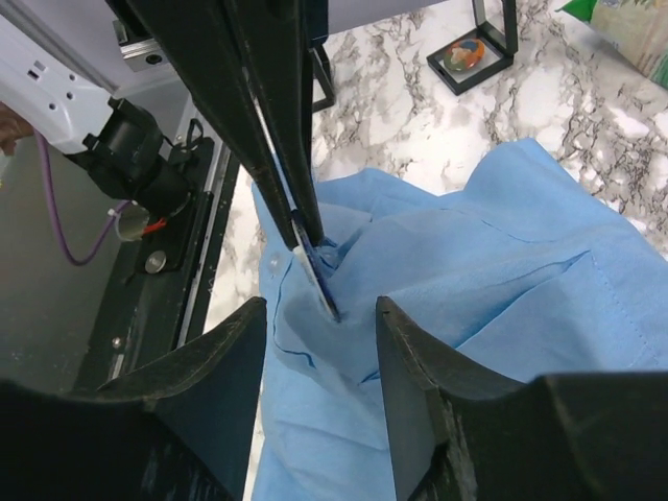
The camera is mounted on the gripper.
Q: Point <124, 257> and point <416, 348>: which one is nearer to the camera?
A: point <416, 348>
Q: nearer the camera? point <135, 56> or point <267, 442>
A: point <135, 56>
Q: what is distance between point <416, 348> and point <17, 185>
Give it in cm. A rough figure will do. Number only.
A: 86
